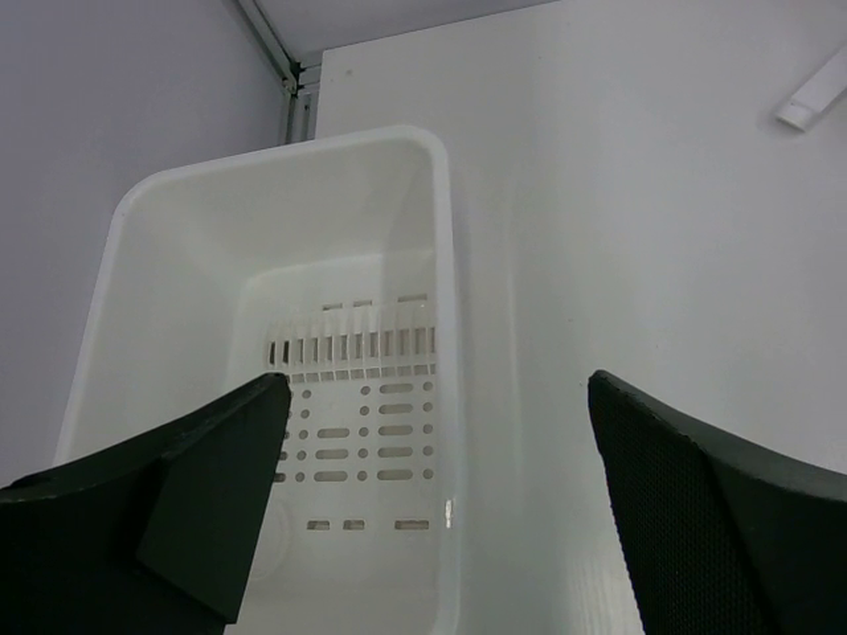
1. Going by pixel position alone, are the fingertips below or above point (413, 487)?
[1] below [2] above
2
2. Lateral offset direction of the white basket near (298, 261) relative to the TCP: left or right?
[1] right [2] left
2
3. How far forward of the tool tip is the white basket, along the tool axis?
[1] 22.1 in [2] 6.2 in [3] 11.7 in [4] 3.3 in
3
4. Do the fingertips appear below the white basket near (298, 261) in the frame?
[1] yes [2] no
1
